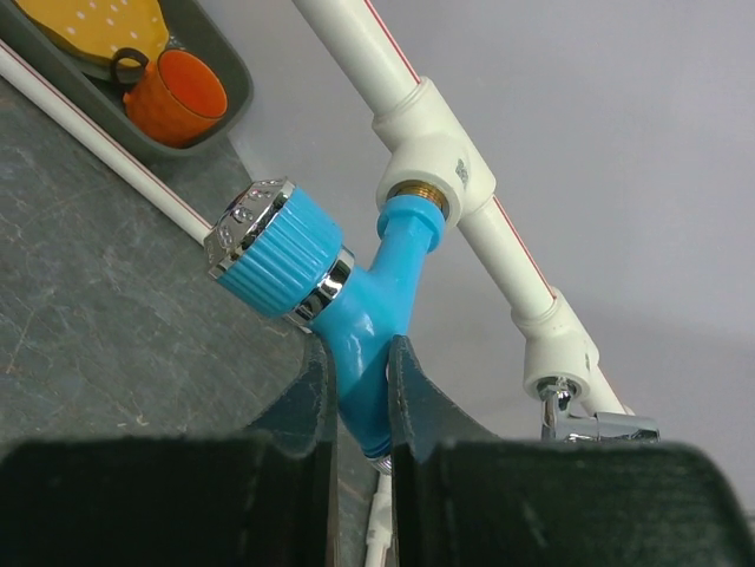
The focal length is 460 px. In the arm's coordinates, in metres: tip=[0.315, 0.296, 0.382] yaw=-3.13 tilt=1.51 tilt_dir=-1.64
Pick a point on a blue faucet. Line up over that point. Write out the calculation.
Blue faucet: at (276, 253)
Where the gripper would land: (369, 348)
Error right in the picture ≈ -0.047 m
Error up in the picture ≈ 0.007 m
Picture right, in the arm's axes = (cos(yaw), sin(yaw)) = (cos(-3.13), sin(-3.13)) = (-1.000, -0.012)
Picture up, in the arm's axes = (-sin(yaw), cos(yaw)) = (0.012, -1.000)
Move = error right × picture right + error up × picture up = -0.047 × (-1.000, -0.012) + 0.007 × (0.012, -1.000) = (0.047, -0.006) m
Target = tip + move = (0.315, 0.296) + (0.047, -0.006) = (0.362, 0.290) m
Distance to move = √(0.047² + (-0.006)²) = 0.047 m
Lined up to begin with (within 0.02 m)? 0.047 ≥ 0.02, so no
